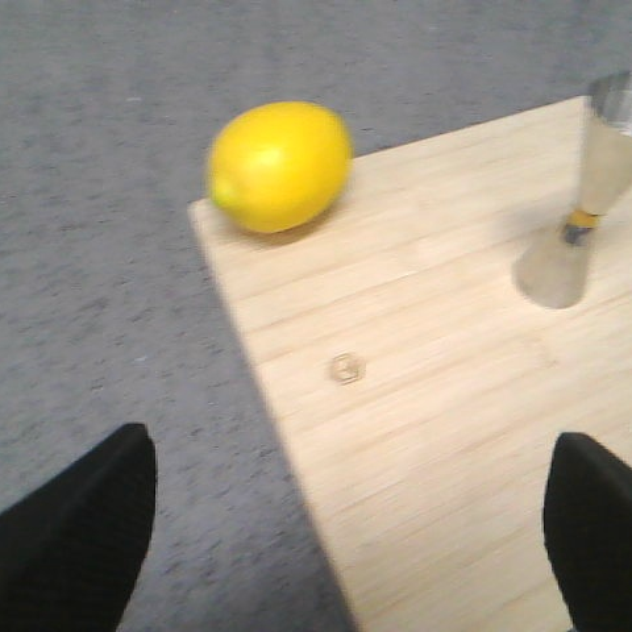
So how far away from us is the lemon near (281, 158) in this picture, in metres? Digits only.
0.319
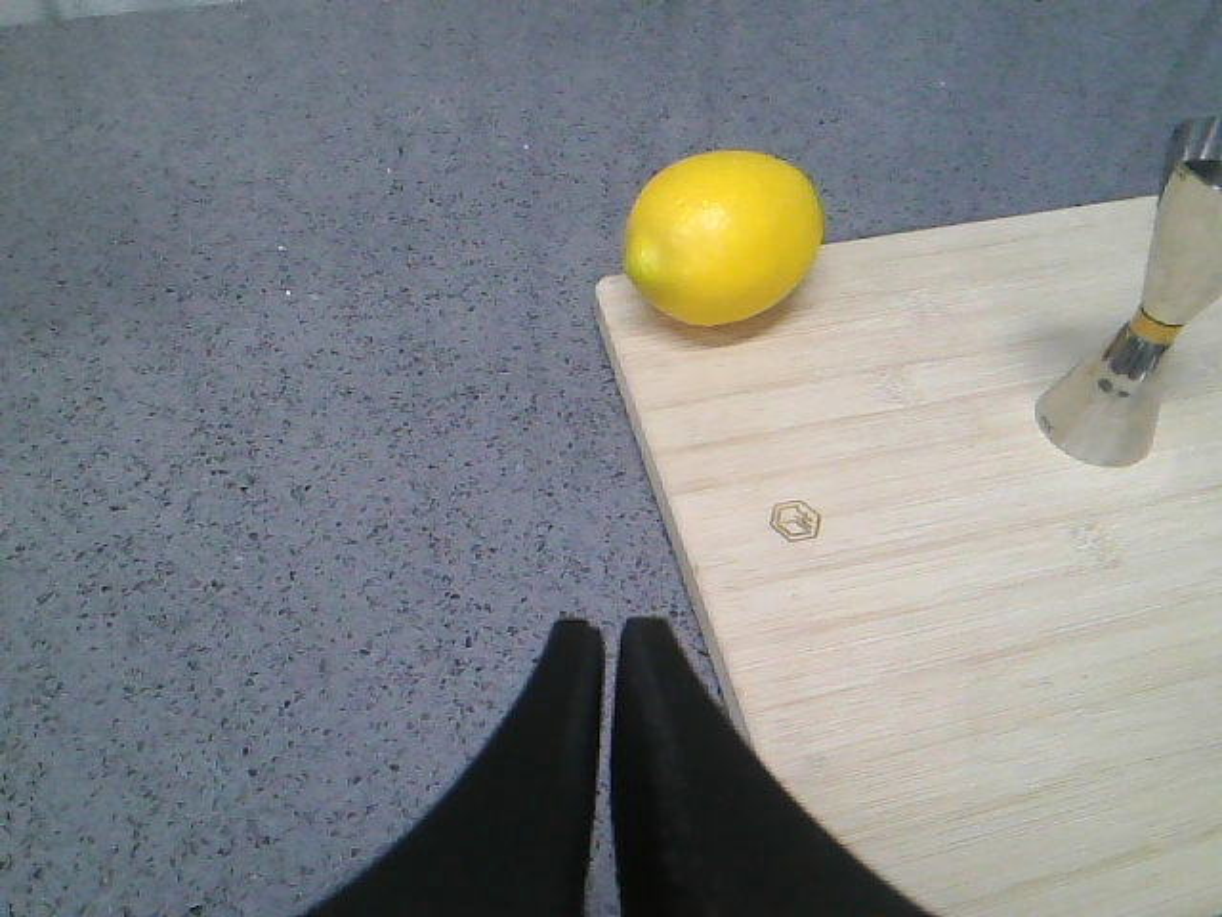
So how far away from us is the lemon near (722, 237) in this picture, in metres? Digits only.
0.336
